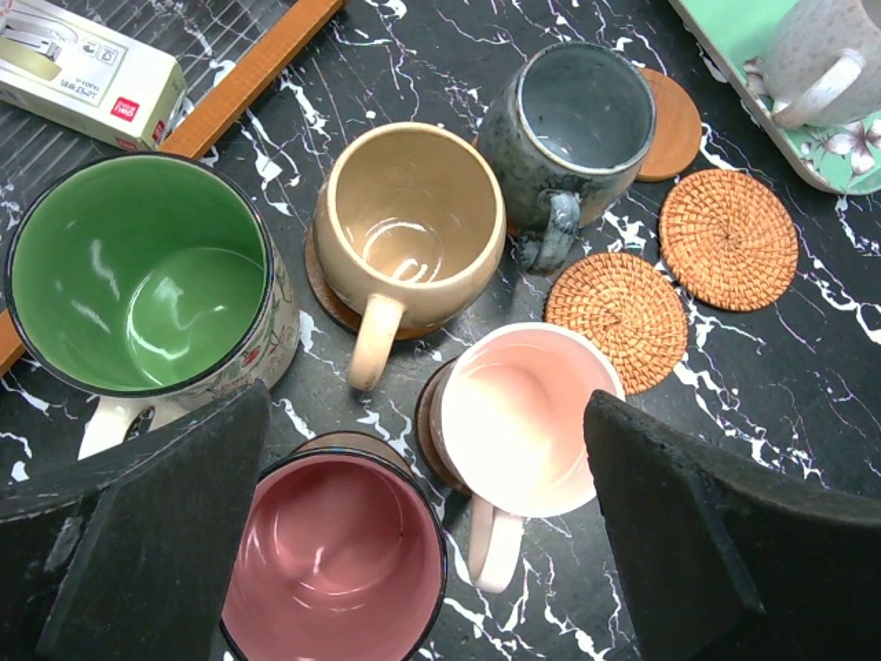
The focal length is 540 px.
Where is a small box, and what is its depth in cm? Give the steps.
Location: (90, 76)
Edge pixels: (61, 123), (101, 27)
Size in pixels = √((101 - 61)² + (123 - 27)²) = 104 px
Physical size ≈ 6.1 cm
Depth = focal length × physical size / size in pixels = 540 × 6.1 / 104 = 31.7 cm
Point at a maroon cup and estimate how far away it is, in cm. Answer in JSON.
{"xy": [333, 563], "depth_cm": 30.3}
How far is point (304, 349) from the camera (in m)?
0.33
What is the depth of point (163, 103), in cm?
32.1
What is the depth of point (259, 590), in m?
0.24
